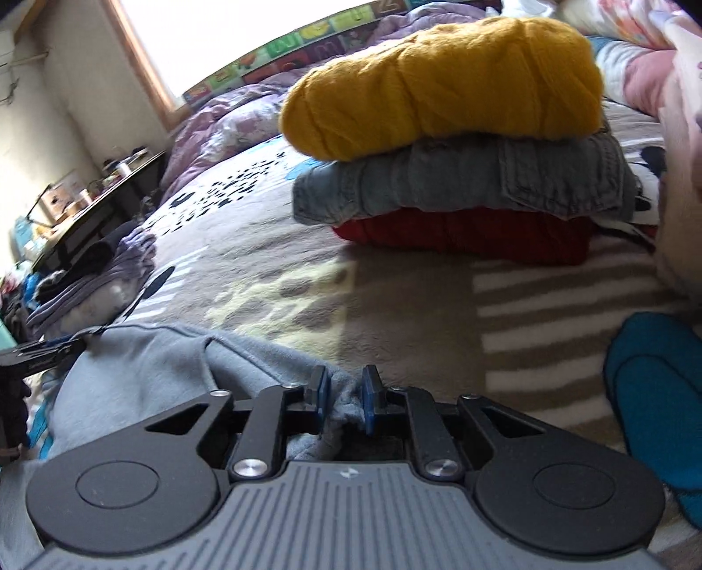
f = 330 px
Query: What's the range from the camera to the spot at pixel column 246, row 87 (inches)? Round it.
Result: 47 inches.
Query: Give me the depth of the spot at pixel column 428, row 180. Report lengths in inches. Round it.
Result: Its depth is about 6 inches.
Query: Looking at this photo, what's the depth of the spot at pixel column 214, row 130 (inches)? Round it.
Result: Roughly 47 inches.
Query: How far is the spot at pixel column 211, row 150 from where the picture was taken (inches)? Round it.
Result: About 46 inches.
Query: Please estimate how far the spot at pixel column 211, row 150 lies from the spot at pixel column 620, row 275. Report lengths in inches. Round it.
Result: About 54 inches.
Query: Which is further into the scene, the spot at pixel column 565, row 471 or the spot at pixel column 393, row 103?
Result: Farther: the spot at pixel column 393, row 103
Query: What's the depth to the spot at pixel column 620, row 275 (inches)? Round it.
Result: 5 inches.
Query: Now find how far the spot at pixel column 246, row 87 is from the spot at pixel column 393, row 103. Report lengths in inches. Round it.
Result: They're about 57 inches apart.
